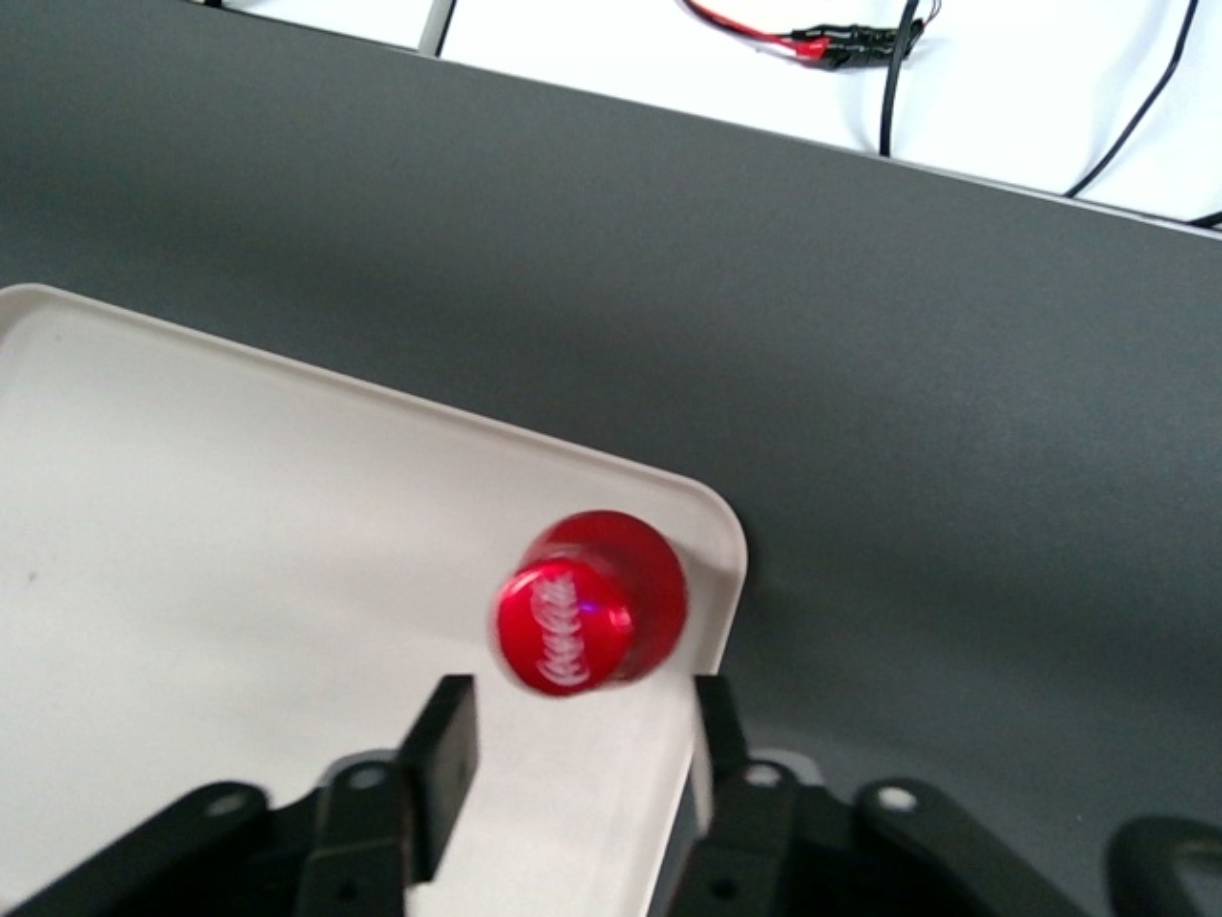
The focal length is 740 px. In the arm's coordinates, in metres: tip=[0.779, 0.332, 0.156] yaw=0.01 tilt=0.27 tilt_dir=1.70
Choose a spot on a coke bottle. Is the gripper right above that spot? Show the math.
Coke bottle: pixel (589, 623)
Going straight down, the gripper lands at: (613, 633)
Gap right in the picture ≈ 0.004 m
Gap up in the picture ≈ 0.020 m
Picture right, in the arm's axes = (cos(yaw), sin(yaw)) = (cos(0.01), sin(0.01)) = (1.000, 0.010)
Picture up, in the arm's axes = (-sin(yaw), cos(yaw)) = (-0.010, 1.000)
Move = gap right × picture right + gap up × picture up = 0.004 × (1.000, 0.010) + 0.020 × (-0.010, 1.000) = (0.004, 0.020) m
Target = tip + move = (0.779, 0.332) + (0.004, 0.020) = (0.783, 0.352) m
Length of the move = √(0.004² + 0.020²) = 0.02040 m
Lined up (within 0.02 m)? 0.02040 ≥ 0.02, so no
